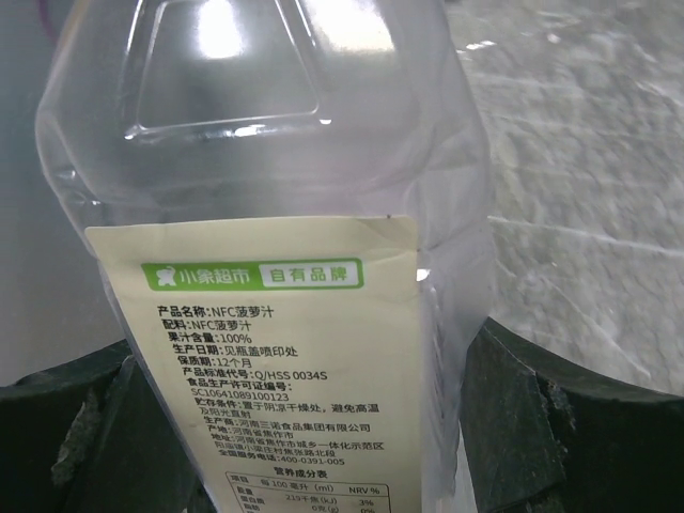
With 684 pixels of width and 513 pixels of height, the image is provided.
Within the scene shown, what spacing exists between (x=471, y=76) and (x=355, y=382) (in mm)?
307

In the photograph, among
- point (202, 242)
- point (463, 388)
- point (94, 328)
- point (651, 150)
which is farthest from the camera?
point (94, 328)

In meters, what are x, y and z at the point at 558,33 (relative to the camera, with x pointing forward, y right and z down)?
(0.306, 0.154, -0.163)

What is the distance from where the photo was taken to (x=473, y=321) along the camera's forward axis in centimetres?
11.7

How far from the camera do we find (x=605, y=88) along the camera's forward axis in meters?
0.30

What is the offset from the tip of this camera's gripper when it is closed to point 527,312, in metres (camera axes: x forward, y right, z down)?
(0.146, 0.130, 0.023)

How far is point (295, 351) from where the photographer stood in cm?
6.8

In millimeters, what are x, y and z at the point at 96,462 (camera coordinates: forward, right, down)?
(71, -43, 36)

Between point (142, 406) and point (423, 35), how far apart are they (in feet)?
1.05

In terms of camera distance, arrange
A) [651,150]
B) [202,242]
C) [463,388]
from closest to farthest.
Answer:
[202,242] → [463,388] → [651,150]

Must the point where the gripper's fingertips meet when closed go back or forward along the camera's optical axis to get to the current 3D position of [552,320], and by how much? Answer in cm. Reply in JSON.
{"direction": "forward", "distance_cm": 14.2}

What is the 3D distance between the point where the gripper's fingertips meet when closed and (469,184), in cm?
19.8

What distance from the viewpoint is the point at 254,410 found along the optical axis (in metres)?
0.08

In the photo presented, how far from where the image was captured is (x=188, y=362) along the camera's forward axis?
72 mm

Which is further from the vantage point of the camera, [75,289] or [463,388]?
[75,289]

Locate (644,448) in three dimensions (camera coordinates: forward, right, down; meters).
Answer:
(0.049, 0.035, 0.023)

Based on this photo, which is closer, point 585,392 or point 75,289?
point 585,392

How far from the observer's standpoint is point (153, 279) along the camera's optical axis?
2.53 inches

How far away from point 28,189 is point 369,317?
46.5 cm

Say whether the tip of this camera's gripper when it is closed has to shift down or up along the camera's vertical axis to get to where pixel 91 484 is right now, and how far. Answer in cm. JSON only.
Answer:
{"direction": "down", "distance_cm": 2.1}

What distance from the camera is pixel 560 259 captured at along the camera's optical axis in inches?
11.54

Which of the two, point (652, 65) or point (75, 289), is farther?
point (75, 289)

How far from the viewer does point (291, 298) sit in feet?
0.21

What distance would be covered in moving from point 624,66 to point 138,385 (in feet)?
1.16

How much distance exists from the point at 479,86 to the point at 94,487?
32.8cm

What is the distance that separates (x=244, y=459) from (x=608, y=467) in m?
0.07

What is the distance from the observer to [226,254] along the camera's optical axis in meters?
0.06
